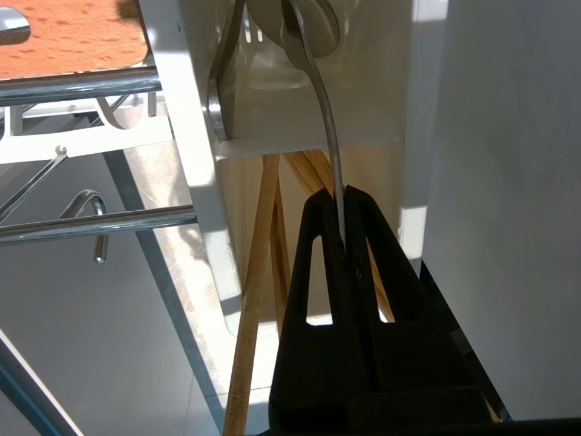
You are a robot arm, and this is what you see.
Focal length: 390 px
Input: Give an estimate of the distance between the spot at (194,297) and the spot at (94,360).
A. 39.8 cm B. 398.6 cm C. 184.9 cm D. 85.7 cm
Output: A.
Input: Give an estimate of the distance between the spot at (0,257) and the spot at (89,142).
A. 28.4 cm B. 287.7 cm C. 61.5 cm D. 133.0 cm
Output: A.
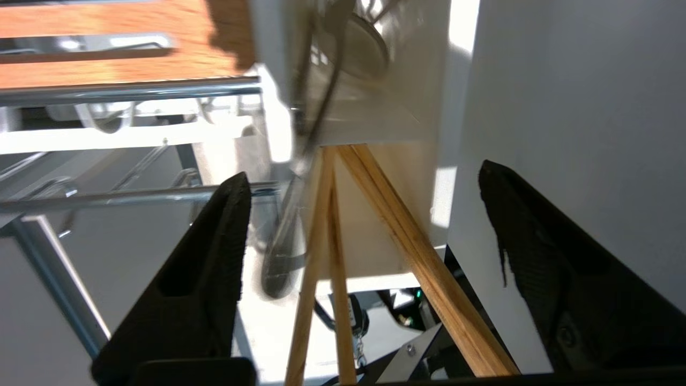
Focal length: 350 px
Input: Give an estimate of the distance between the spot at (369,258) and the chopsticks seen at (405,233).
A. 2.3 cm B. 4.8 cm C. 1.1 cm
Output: A.
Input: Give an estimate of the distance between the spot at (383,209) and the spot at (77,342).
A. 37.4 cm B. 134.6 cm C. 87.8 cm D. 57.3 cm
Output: A.
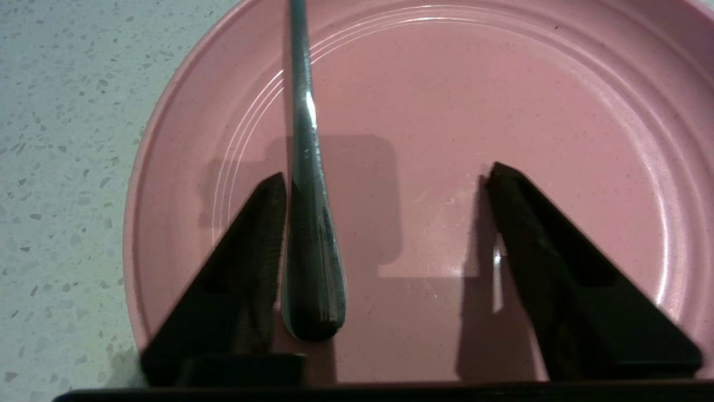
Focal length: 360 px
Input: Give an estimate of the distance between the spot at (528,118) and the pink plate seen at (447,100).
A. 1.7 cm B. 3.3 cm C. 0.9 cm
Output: B.
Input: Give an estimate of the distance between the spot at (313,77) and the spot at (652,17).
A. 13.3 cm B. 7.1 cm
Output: A.
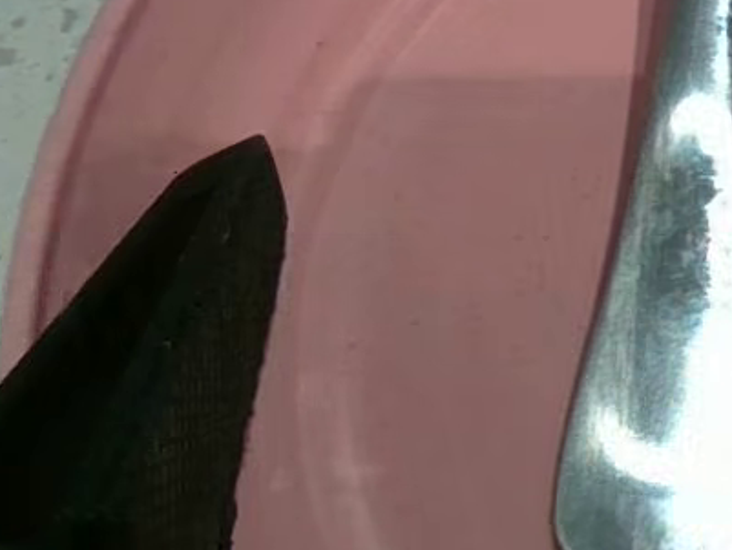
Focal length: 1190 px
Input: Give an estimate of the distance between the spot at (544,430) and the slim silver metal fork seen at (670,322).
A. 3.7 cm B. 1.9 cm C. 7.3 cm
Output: B.
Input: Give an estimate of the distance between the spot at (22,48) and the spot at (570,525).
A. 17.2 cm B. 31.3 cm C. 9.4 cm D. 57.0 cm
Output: C.
